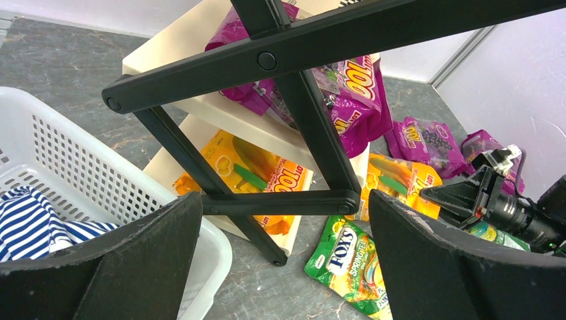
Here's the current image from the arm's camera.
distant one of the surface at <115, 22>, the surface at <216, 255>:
The surface at <115, 22>
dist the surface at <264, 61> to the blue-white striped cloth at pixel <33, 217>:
32 centimetres
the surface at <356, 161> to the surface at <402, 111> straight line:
61 centimetres
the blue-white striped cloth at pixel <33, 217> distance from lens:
31 centimetres
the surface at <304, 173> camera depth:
41 centimetres
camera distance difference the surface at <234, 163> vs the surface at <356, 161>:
11 centimetres
